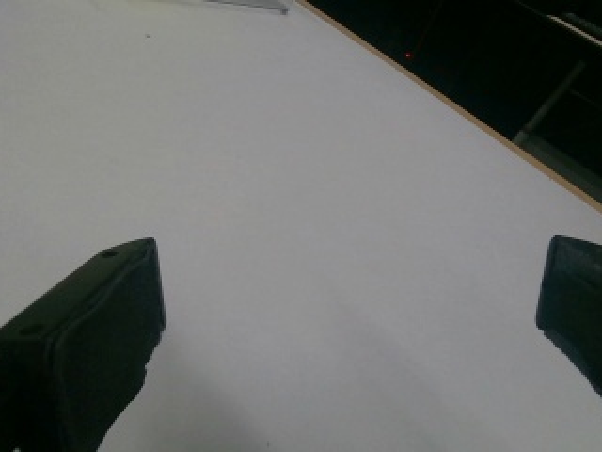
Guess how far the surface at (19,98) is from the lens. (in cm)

Close to 19.9 cm.

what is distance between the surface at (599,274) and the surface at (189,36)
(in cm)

32.4 cm or so.

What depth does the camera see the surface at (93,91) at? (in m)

Roughly 0.224 m from the viewpoint.

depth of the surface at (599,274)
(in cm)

The camera is 7.4 cm from the surface at (599,274).

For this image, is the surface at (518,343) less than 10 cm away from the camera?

No.

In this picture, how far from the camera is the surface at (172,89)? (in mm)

Maybe 254 mm.

